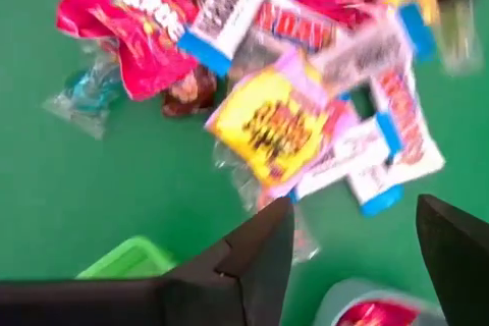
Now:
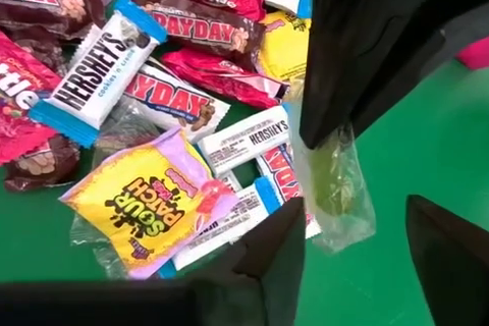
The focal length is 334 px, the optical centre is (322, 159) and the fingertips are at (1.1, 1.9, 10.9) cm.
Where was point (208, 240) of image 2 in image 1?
[327, 170]
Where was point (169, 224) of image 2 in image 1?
[296, 147]
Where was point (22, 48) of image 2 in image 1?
out of view
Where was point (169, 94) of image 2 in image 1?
[292, 24]
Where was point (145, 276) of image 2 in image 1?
[276, 196]
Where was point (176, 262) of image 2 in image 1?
[299, 189]
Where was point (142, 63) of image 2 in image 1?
out of view
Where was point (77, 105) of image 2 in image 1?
[214, 34]
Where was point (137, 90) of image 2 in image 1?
[263, 20]
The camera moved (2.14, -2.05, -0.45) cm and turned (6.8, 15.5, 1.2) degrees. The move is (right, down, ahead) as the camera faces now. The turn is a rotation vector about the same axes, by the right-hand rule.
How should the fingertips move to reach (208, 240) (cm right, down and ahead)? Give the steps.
In image 1: (327, 170)
Lens distortion: small
Corrected for the turn = (327, 170) rotated by (-6.8, -15.5, -1.2) degrees = (235, 212)
Shift in y = 212 − 240 = -28 px
Pixels from centre = 212 − 159 = 53 px
Depth = (focal length × move down − pixels from centre × move ahead) ÷ shift = (334 × (-2.05) − 53 × (-0.45)) ÷ (-28) = (-684.7 − (-23.85)) ÷ (-28) = -660.85 ÷ (-28) = 23.6 cm
Right of the camera = (x − centre x) × depth ÷ focal length = (208 − 322) × 23.6 ÷ 334 = -8.1 cm
Down from the camera = (y − centre y) × depth ÷ focal length = (240 − 159) × 23.6 ÷ 334 = 5.7 cm
From the fingertips = (right, down, depth) − fingertips = (-8.1, 5.7, 23.6) − (1.1, 1.9, 10.9) = (-9.2, 3.8, 12.7) cm
Would the fingertips close on that exact spot? no
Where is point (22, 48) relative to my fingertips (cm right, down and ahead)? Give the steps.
In image 1: out of view, so can't triangulate
Estimated depth ≈ 19.4 cm
Right of the camera ≈ -17.6 cm
Down from the camera ≈ -6.5 cm
From the fingertips = (right, down, depth) − fingertips = (-17.6, -6.5, 19.4) − (1.1, 1.9, 10.9) = (-18.7, -8.4, 8.5) cm
Would the fingertips close on that exact spot? no
